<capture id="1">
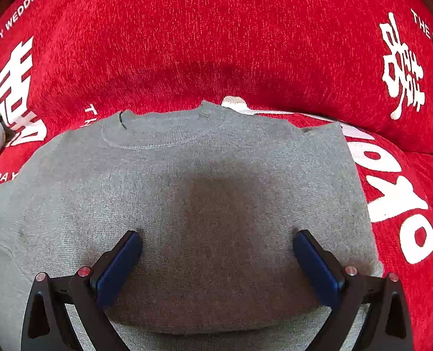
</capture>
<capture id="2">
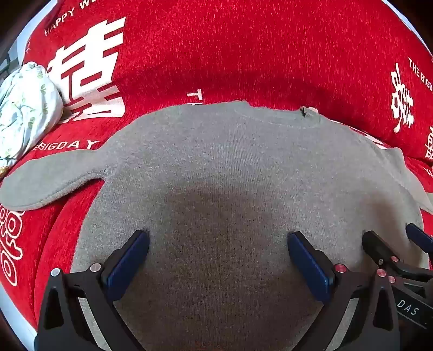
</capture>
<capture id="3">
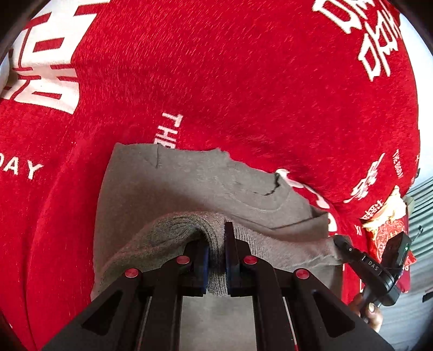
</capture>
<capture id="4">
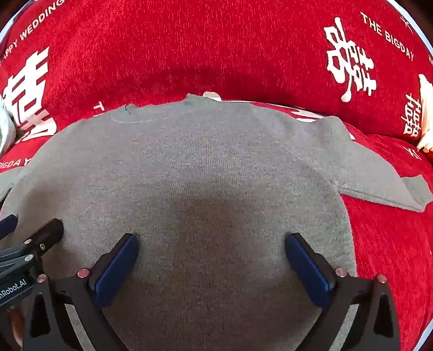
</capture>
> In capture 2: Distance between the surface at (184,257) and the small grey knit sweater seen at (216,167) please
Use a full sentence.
As the crow flies, the surface at (184,257) to the small grey knit sweater seen at (216,167) is 8.5 centimetres.
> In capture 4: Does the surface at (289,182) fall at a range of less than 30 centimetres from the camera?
Yes
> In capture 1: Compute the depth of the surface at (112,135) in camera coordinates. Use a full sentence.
The camera is separated from the surface at (112,135) by 19.8 centimetres.
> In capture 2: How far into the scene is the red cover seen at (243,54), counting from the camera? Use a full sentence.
The range from the camera to the red cover seen at (243,54) is 22.1 centimetres.
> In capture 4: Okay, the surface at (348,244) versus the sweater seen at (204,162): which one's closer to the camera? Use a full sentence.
Comparing how far the surface at (348,244) and the sweater seen at (204,162) are from the camera, the nearer is the surface at (348,244).
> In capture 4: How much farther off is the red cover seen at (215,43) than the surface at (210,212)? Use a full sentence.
Behind the surface at (210,212), at a greater camera distance, sits the red cover seen at (215,43), by 10.7 centimetres.
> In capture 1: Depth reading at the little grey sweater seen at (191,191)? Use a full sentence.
The camera sees the little grey sweater seen at (191,191) at a depth of 13.7 centimetres.
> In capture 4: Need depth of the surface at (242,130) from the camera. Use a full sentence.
The estimated depth of the surface at (242,130) from the camera is 20.4 centimetres.
